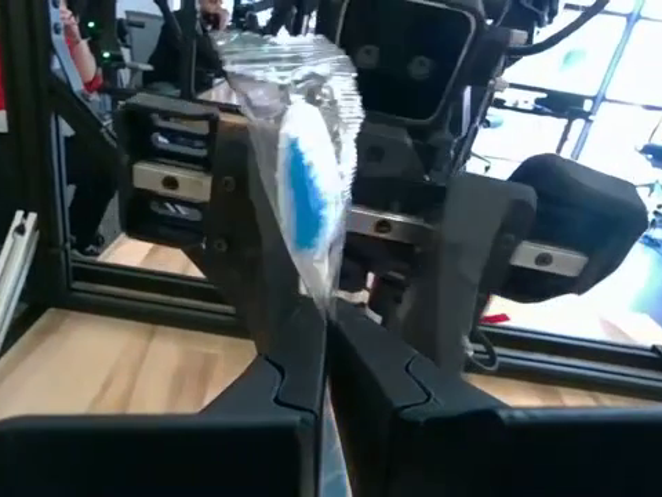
What's the range from the camera to the table at (112, 362)?
0.387m

What's the distance between the table at (112, 362) and point (111, 348)?
0.018m

Is the camera closer to point (153, 138) than to point (644, 170)? Return a boolean.
True

Estimate the camera's range to point (111, 348).
0.400m

